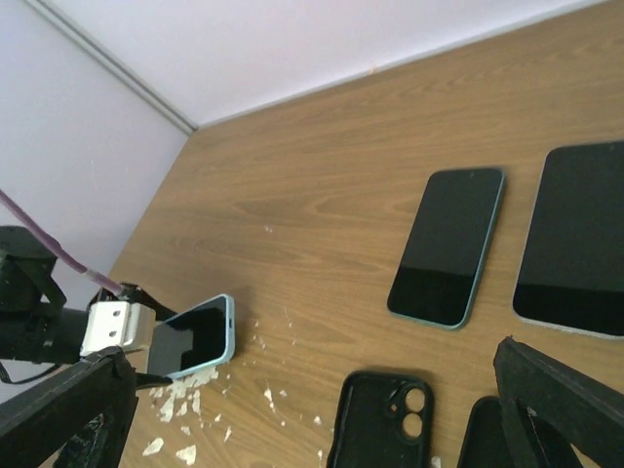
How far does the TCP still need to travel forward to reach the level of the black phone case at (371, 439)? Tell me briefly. 11.5cm ahead.
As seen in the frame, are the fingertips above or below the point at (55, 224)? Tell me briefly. In the frame, the fingertips are below the point at (55, 224).
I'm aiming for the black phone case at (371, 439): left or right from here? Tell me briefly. Right for the black phone case at (371, 439).
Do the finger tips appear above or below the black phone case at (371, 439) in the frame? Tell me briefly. In the frame, the finger tips are above the black phone case at (371, 439).
